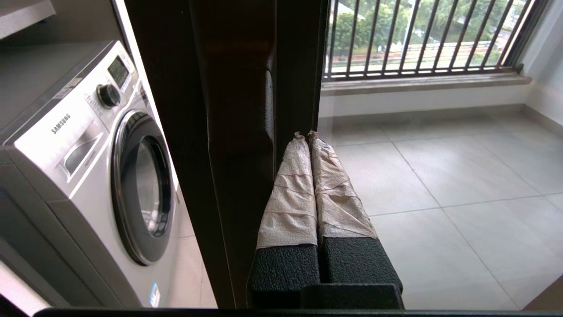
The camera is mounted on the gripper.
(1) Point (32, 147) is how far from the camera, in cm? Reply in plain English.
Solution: The distance from the camera to point (32, 147) is 46.7 cm.
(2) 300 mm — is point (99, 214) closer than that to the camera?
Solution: Nope
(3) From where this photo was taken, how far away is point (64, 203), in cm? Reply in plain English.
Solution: Looking through the camera, point (64, 203) is about 52.4 cm away.
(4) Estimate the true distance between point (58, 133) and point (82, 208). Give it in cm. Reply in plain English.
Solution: The 3D distance between point (58, 133) and point (82, 208) comes to 14.9 cm.
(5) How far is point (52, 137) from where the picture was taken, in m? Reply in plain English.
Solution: Looking through the camera, point (52, 137) is about 0.511 m away.
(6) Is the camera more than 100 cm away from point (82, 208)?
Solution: Nope
